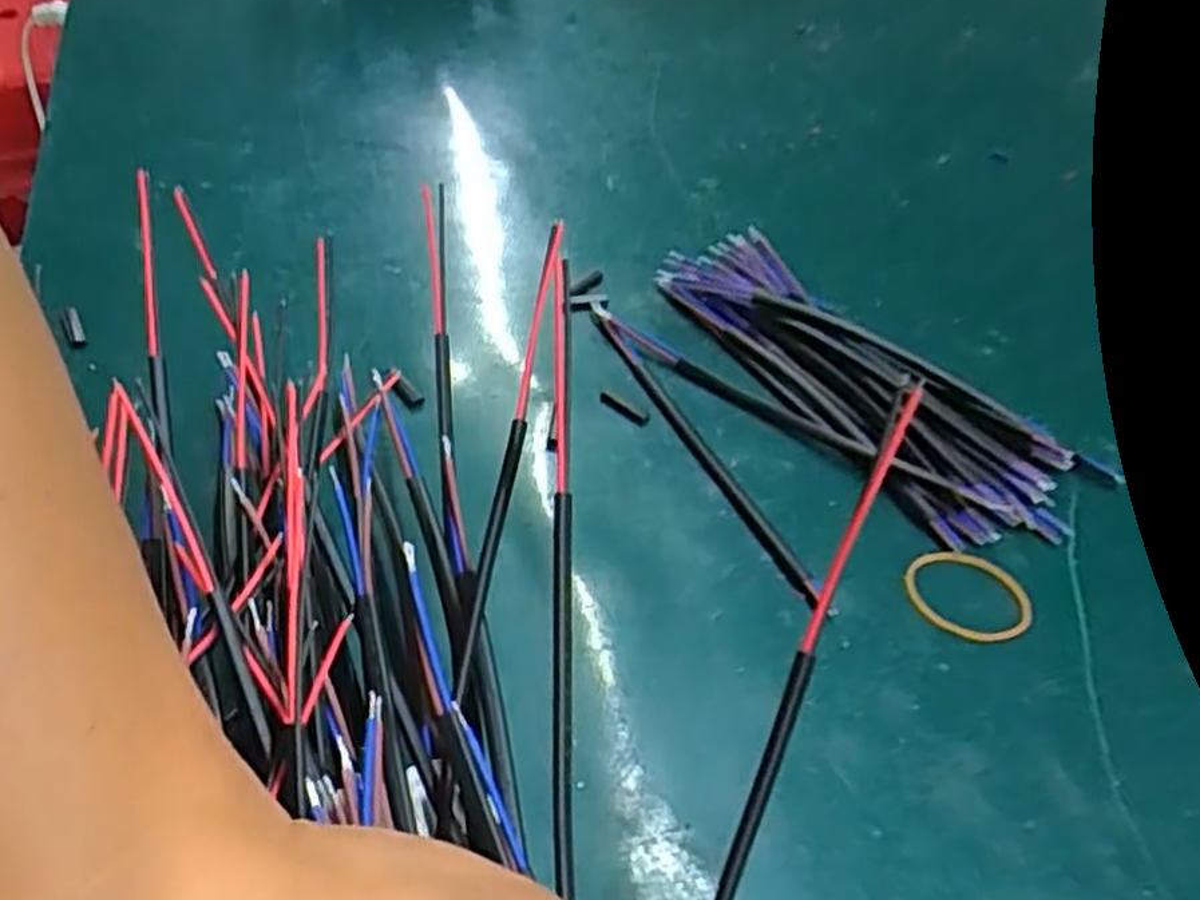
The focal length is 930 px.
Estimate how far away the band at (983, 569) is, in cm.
27.2
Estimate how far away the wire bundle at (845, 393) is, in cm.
31.8
